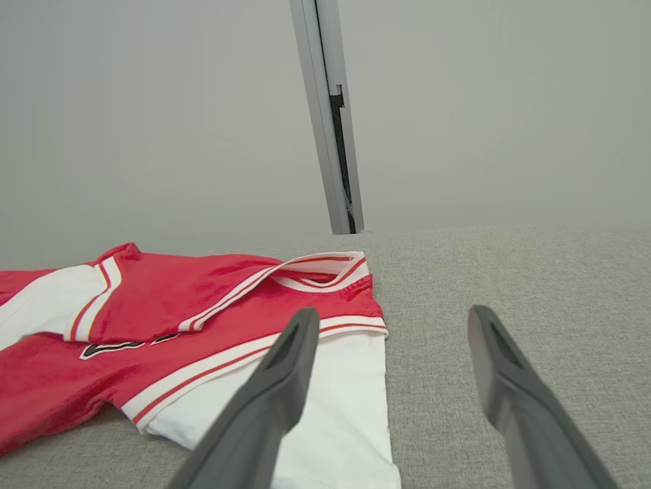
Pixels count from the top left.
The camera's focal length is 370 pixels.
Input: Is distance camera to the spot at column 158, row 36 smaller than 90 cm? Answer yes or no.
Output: Yes
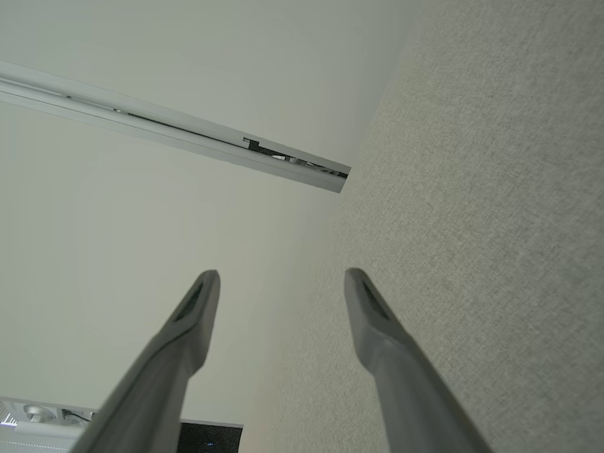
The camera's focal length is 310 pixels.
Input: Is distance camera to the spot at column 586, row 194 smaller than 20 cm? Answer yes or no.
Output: Yes
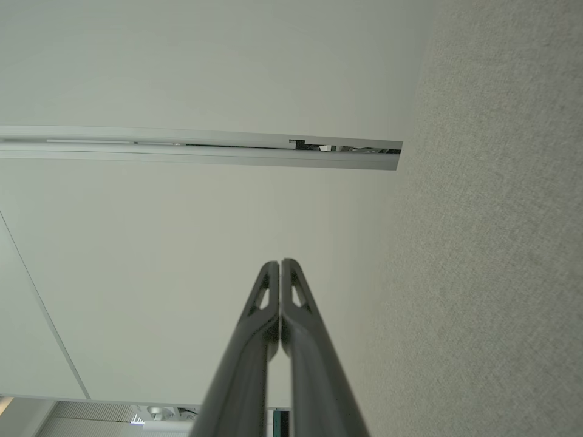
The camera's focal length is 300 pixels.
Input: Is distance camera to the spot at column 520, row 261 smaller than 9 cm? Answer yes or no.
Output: No
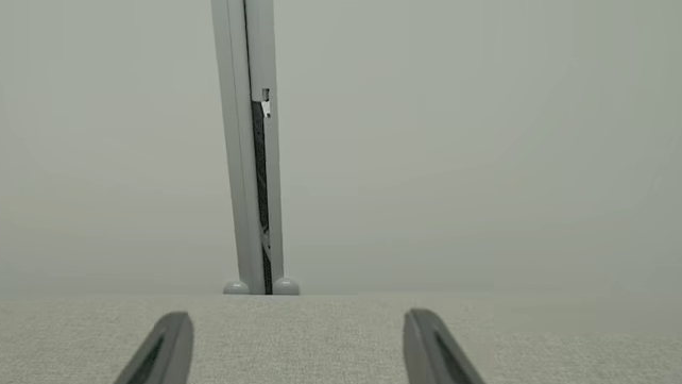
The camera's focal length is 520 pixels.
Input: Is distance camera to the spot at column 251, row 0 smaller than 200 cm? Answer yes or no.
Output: Yes
